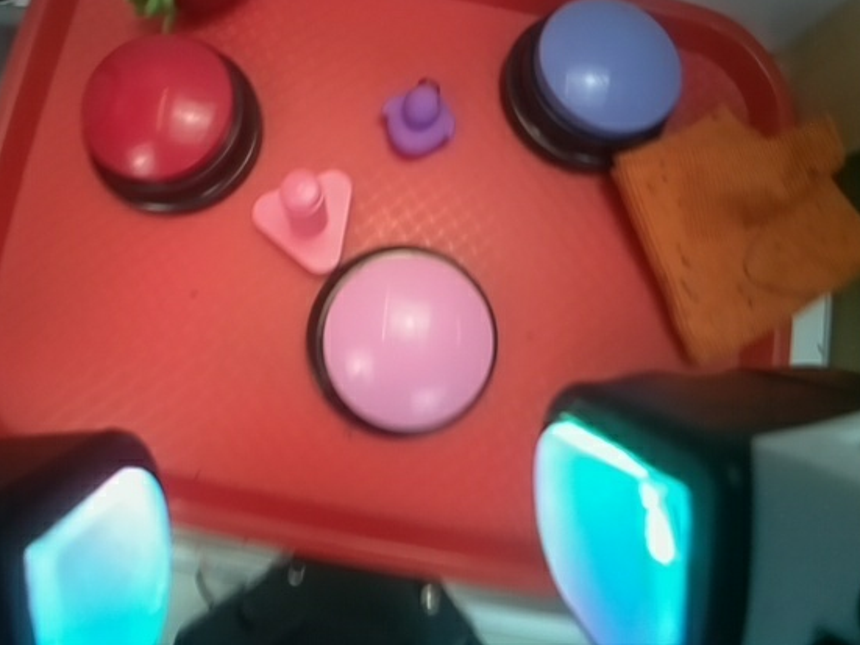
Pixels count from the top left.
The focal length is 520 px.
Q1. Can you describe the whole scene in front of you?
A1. I'm looking down at a red tray holding three round domed buttons in red, blue and pink, along with a small pink triangular piece with a knob and a small purple piece. An orange cloth lies over the right side of the tray, and something green pokes in at the top left. My two gripper fingers, with glowing bluish pads, show at the lower corners.

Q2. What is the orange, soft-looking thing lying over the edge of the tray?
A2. A piece of cloth

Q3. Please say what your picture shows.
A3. It shows a red tray with colourful domed buttons, small plastic pieces and an orange cloth, seen from above between two gripper fingers.

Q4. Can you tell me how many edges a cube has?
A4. A cube has twelve edges.

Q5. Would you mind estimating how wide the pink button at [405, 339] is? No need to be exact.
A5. 8 cm.

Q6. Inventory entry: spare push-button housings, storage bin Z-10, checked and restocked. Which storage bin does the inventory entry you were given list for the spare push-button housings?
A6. The spare push-button housings are listed in storage bin Z-10.

